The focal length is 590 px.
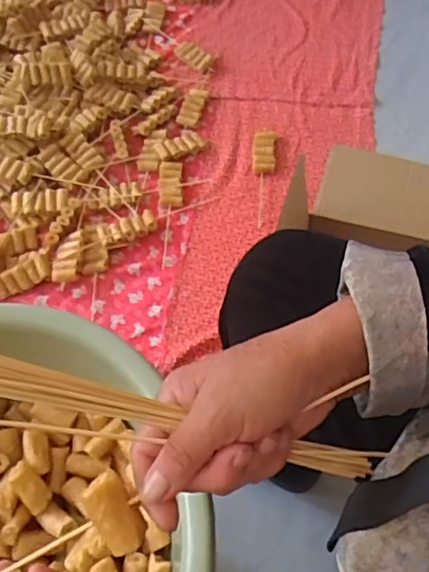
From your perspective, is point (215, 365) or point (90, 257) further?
point (90, 257)

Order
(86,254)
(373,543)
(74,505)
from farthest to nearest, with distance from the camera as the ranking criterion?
(86,254) → (74,505) → (373,543)

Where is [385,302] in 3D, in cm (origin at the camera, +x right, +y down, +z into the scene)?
(9.4, 0.9, 32.0)

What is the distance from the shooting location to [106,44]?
120.2cm

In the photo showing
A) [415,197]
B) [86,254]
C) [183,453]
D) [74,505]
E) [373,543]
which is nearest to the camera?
[183,453]

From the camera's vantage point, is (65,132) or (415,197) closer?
(415,197)

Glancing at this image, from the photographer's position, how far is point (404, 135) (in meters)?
1.154

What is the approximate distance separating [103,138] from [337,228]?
49.1 cm

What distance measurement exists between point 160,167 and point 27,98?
29.5cm

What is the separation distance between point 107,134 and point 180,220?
0.236 meters

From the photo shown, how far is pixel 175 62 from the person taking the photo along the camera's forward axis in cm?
122.9

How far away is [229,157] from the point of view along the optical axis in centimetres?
111.5

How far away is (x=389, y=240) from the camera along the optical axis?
90.3 cm

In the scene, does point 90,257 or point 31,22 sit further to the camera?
point 31,22

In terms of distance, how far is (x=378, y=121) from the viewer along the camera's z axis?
1.154 m

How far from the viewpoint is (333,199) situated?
0.889 metres

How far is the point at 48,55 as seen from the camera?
3.836ft

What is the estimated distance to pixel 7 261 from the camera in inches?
39.89

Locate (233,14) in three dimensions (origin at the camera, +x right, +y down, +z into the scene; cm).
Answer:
(4.3, -63.1, 133.2)

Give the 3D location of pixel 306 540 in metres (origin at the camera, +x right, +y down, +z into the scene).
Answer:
(0.117, 0.317, 0.763)

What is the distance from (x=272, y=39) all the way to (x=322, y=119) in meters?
0.262

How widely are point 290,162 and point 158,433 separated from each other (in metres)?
0.847

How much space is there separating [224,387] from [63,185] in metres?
0.832
